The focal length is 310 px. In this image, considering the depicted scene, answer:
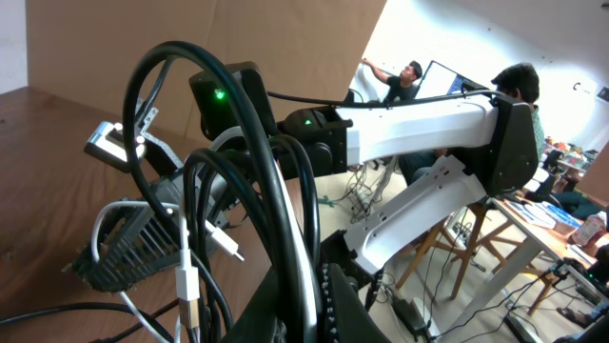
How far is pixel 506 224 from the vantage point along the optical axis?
238.6cm

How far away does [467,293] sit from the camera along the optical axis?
2.311 m

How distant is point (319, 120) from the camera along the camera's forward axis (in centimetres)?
32.9

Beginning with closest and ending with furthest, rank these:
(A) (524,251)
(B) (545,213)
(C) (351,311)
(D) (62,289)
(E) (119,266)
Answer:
(C) (351,311) → (E) (119,266) → (D) (62,289) → (B) (545,213) → (A) (524,251)

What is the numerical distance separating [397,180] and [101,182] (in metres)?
2.918

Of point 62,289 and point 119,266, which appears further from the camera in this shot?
point 62,289

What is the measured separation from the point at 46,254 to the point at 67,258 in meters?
0.027

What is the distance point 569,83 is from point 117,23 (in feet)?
16.256

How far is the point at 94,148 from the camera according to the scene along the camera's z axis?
0.811 feet

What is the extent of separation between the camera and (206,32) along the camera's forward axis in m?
0.796

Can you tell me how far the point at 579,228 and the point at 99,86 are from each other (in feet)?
6.560

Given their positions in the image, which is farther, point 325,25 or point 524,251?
point 524,251

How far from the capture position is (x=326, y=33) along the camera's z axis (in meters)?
0.821

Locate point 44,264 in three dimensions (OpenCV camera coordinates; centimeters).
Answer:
(-37.2, 13.1, 43.3)

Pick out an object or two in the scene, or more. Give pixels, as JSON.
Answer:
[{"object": "plug", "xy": [186, 282]}, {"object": "black cable", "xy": [284, 219]}]

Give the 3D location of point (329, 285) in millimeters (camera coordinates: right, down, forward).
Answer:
(6, 29, 79)

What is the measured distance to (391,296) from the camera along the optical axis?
199.6 centimetres

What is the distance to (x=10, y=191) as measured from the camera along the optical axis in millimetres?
515
